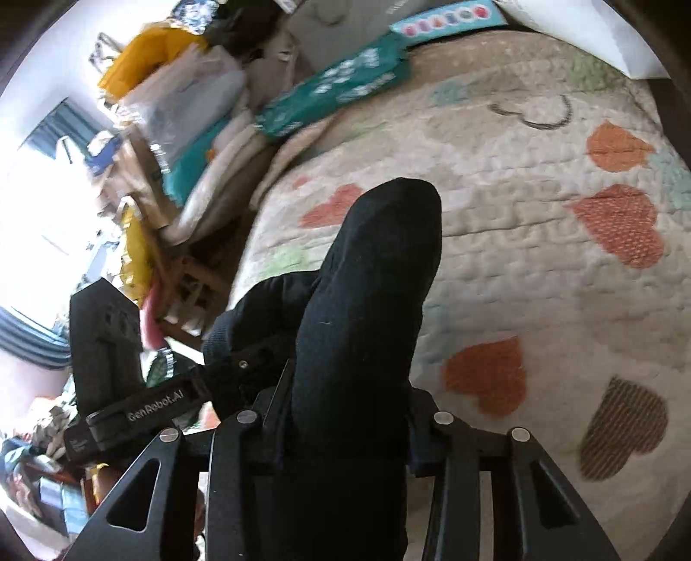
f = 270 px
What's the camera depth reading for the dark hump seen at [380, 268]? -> 98 mm
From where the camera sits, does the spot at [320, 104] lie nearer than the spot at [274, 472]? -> No
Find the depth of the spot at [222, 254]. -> 1107 mm
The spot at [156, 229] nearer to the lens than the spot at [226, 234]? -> Yes
